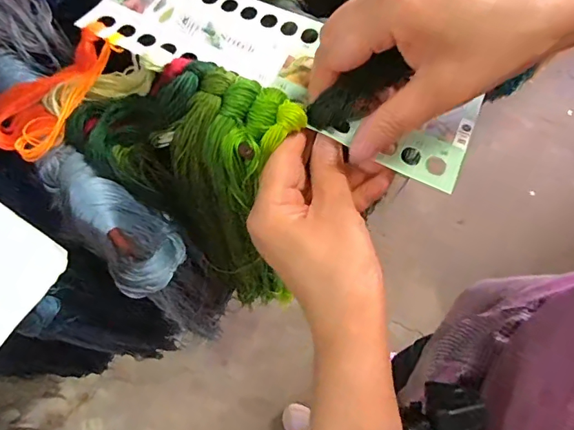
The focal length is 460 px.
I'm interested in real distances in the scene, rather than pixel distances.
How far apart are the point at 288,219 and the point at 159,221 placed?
0.456 feet

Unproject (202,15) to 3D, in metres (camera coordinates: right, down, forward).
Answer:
(-0.061, -0.143, 0.320)

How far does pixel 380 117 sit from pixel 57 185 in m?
0.221

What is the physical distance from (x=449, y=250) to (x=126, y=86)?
1.266 meters

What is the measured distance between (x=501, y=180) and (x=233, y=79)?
54.62 inches

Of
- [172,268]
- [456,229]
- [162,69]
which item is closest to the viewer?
[162,69]

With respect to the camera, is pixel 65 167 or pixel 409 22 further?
pixel 65 167

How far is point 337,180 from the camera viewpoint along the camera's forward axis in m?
0.276

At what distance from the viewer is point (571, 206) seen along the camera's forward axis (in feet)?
4.831

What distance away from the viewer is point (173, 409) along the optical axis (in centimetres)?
126.8

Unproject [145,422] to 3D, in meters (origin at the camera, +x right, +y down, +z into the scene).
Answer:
(-0.389, 0.569, 1.234)

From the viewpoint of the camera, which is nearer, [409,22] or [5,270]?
[409,22]

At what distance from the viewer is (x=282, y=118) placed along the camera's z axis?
0.905ft

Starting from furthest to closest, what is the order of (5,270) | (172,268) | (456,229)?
(456,229) → (172,268) → (5,270)

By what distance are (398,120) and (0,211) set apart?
9.66 inches

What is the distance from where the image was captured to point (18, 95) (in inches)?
11.90

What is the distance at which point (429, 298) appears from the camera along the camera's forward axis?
1344 mm

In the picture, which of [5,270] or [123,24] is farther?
[123,24]

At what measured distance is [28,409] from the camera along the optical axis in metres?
1.119

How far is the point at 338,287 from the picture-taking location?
24.9cm

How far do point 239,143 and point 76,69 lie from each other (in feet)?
0.435

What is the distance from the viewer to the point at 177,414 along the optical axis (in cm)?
126.7

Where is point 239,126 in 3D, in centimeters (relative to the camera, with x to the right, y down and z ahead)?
(-3.0, -5.6, 28.2)
